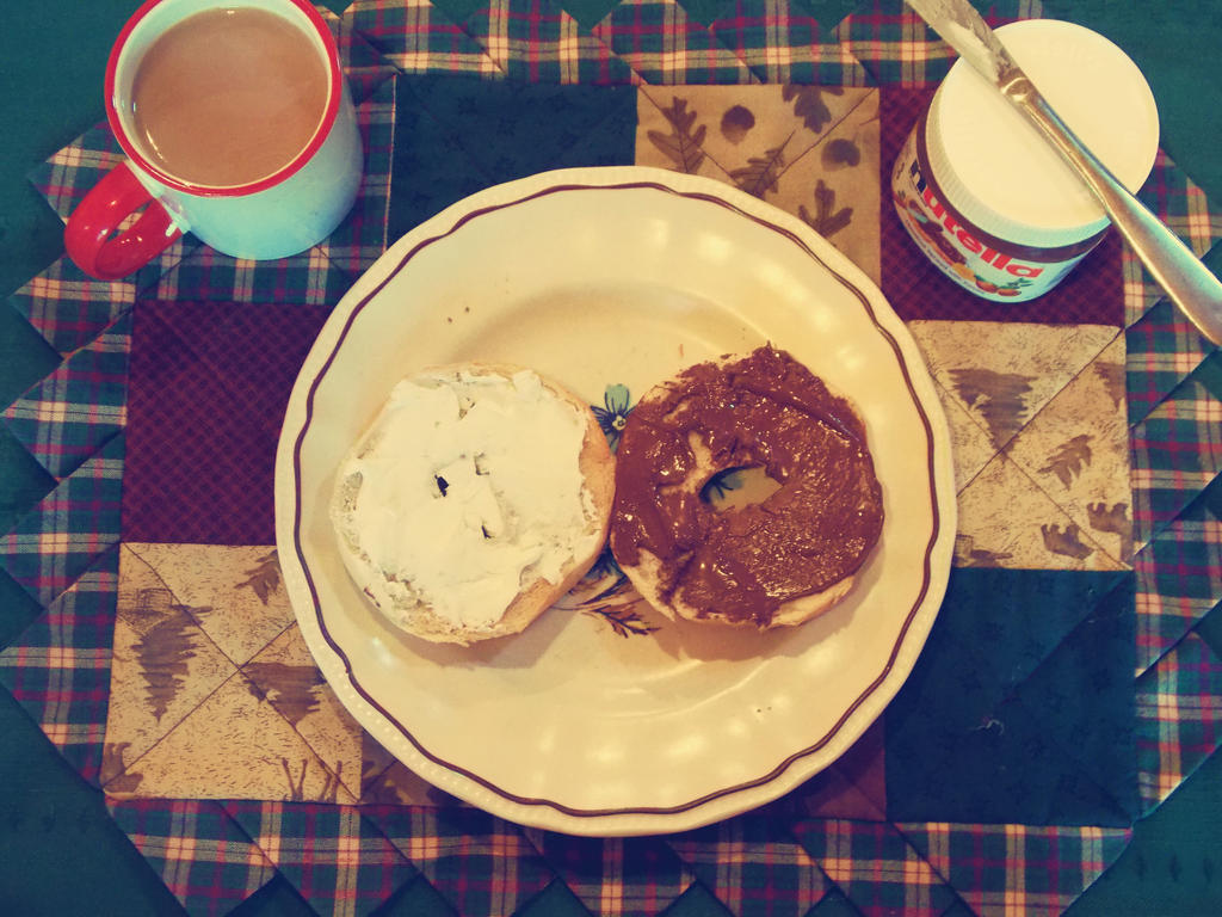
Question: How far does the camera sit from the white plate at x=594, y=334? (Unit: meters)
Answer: 0.533 meters

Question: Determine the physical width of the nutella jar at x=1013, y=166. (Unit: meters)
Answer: 0.077 meters

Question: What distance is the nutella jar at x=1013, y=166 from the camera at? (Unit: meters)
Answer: 0.479 meters

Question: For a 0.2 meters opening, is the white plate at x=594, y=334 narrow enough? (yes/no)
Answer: No

